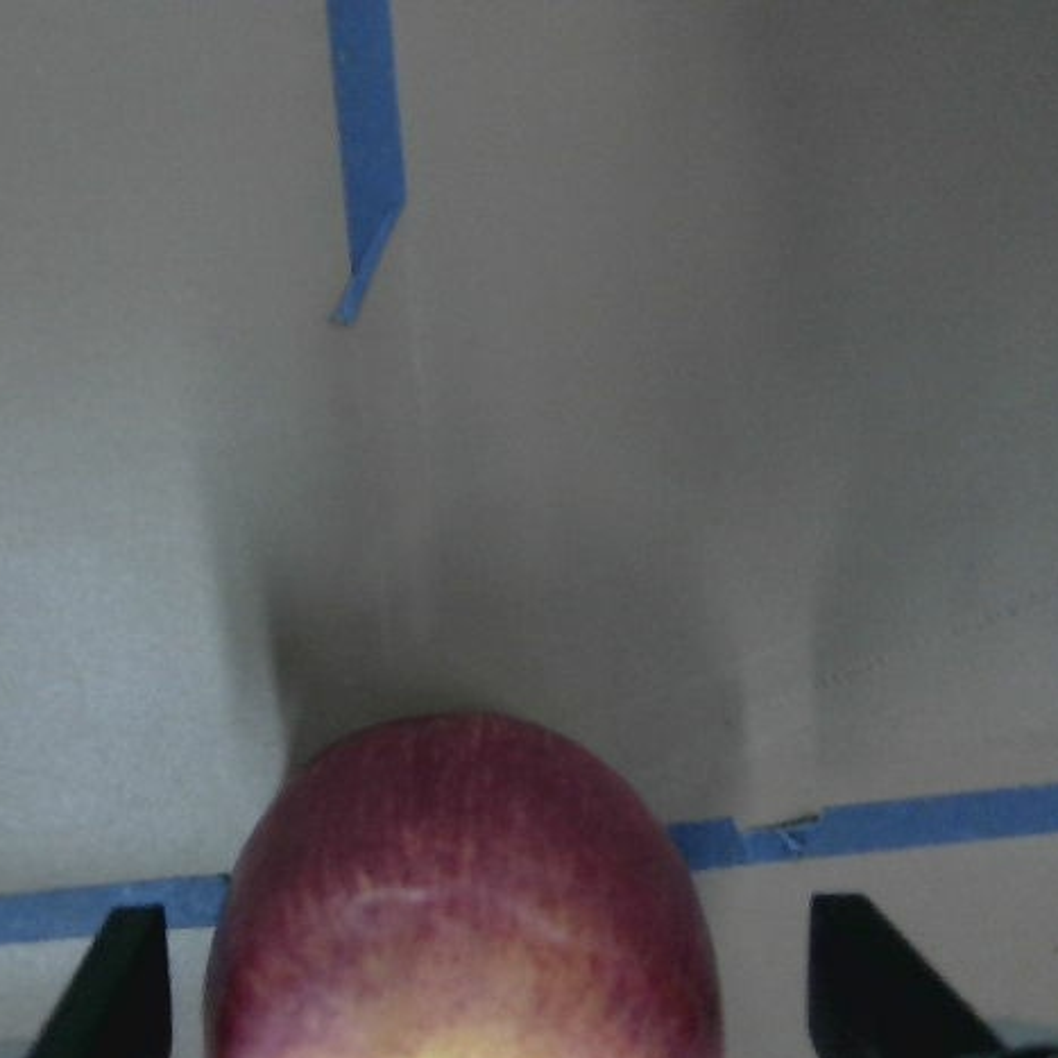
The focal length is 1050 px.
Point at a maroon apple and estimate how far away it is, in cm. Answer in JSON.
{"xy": [461, 911], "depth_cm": 13.1}
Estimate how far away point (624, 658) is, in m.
0.18
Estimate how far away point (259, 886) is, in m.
0.14
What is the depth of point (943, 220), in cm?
17.2
